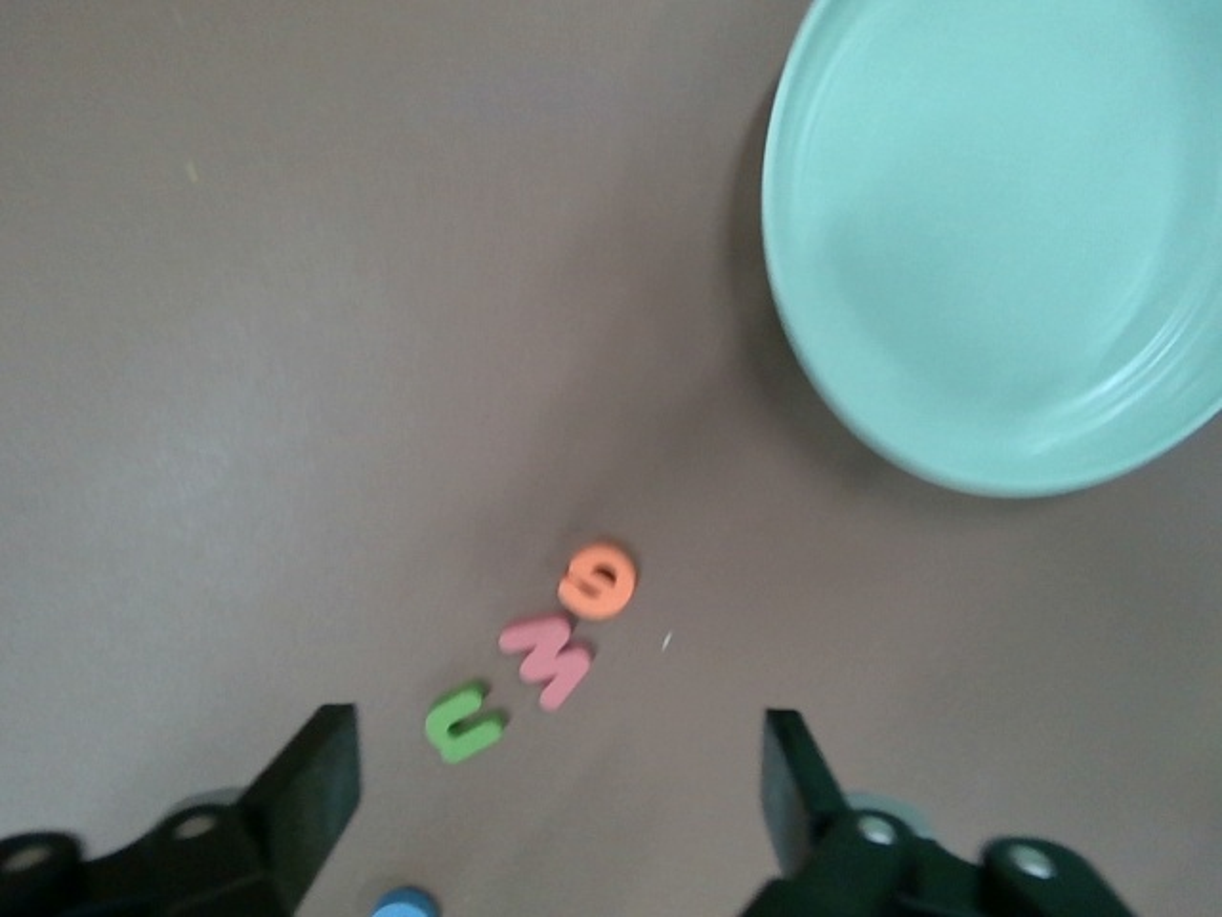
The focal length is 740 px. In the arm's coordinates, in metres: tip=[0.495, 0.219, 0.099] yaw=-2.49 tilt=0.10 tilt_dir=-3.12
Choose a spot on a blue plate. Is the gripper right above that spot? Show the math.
Blue plate: at (995, 170)
Where the gripper would land: (560, 578)
Error right in the picture ≈ 0.152 m
Error up in the picture ≈ 0.142 m
Picture right, in the arm's axes = (cos(yaw), sin(yaw)) = (cos(-2.49), sin(-2.49)) = (-0.795, -0.606)
Picture up, in the arm's axes = (-sin(yaw), cos(yaw)) = (0.606, -0.795)
Move = error right × picture right + error up × picture up = 0.152 × (-0.795, -0.606) + 0.142 × (0.606, -0.795) = (-0.035, -0.205) m
Goal = tip + move = (0.495, 0.219) + (-0.035, -0.205) = (0.460, 0.014) m
Length of the move = √((-0.035)² + (-0.205)²) = 0.208 m
Lined up (within 0.02 m)? 0.208 ≥ 0.02, so no
